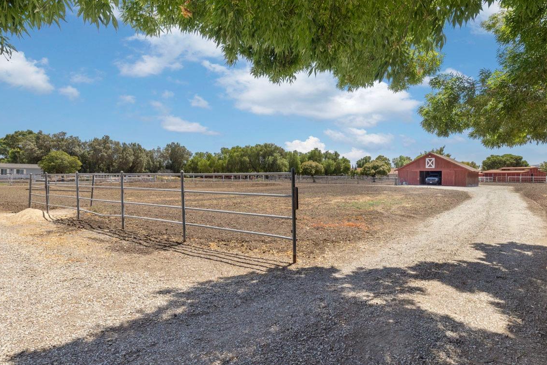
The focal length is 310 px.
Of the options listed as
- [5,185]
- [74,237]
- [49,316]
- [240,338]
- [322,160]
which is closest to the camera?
[240,338]

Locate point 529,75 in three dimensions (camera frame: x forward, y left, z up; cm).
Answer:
(436, -385, 160)

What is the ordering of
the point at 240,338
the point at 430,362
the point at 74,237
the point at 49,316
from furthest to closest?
1. the point at 74,237
2. the point at 49,316
3. the point at 240,338
4. the point at 430,362

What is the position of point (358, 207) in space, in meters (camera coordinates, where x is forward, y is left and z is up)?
(12.67, -3.60, -1.05)

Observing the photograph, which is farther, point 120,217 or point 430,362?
point 120,217

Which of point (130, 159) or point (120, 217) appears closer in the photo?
point (120, 217)

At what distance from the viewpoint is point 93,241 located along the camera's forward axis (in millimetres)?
6635

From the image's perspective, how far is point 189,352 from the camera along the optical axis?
2.53 m

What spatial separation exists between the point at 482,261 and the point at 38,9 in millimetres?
6072

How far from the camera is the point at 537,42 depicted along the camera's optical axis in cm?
415

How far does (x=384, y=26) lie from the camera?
2708mm

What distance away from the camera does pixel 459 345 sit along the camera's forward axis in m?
2.41

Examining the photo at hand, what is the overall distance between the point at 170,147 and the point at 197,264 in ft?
265

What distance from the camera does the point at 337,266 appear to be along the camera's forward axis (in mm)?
4749

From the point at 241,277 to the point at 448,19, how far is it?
12.7ft

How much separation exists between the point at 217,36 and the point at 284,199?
13.9 m

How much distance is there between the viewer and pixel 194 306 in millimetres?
3464

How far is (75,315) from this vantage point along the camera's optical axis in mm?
3308

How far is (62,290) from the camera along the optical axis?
3986 mm

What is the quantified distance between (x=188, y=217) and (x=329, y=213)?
477 centimetres

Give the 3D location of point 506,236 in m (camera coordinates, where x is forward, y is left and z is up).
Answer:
(6.71, -5.38, -1.24)

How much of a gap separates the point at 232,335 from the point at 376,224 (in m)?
6.55

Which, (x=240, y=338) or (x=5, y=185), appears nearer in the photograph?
(x=240, y=338)
